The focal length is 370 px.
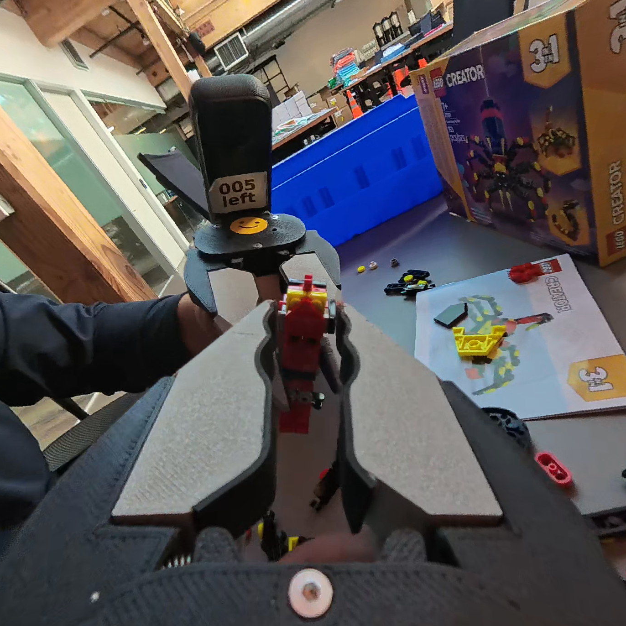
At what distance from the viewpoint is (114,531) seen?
58 mm

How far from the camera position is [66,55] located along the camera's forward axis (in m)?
4.743

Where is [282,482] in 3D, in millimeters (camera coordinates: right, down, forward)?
(-18, 102, 212)

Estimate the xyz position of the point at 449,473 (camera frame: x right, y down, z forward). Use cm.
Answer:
(2.6, 3.1, 6.9)

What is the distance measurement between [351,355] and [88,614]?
7.7 cm

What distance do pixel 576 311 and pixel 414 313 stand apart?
0.347 feet

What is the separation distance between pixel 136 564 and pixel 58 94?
5802mm

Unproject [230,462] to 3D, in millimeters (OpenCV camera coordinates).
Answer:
(-16, 30, 70)

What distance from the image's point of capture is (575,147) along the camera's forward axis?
20.9 cm

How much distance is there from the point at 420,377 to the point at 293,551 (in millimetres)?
126

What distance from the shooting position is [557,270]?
0.810 feet

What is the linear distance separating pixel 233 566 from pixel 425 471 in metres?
0.039

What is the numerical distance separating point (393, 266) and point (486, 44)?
0.179 metres

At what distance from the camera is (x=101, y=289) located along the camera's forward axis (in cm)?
108.2

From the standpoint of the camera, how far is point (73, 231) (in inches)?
40.51

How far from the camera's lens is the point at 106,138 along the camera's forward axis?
4.788 metres

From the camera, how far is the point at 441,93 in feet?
1.016

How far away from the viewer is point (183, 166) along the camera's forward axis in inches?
52.43
